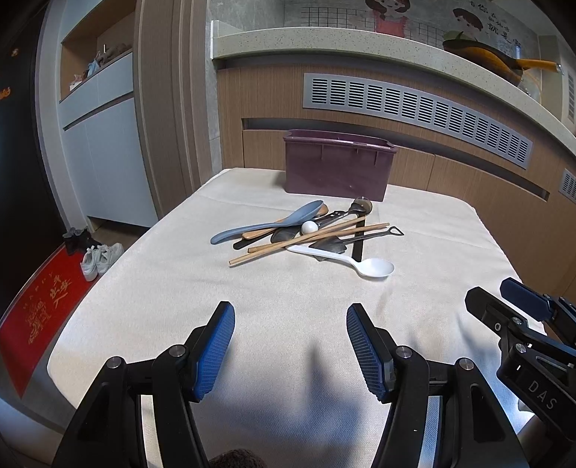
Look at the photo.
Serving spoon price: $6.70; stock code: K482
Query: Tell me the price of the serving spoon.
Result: The serving spoon costs $6.70.
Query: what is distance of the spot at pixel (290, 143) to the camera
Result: 0.35 metres
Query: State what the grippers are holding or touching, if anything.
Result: The grippers are empty and are not holding anything.
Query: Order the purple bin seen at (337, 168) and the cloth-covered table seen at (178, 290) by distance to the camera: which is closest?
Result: the cloth-covered table
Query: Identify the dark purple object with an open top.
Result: It is a plastic bin.
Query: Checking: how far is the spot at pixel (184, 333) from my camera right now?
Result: 0.17 metres
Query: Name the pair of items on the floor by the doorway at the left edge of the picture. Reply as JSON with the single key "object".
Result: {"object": "shoes"}
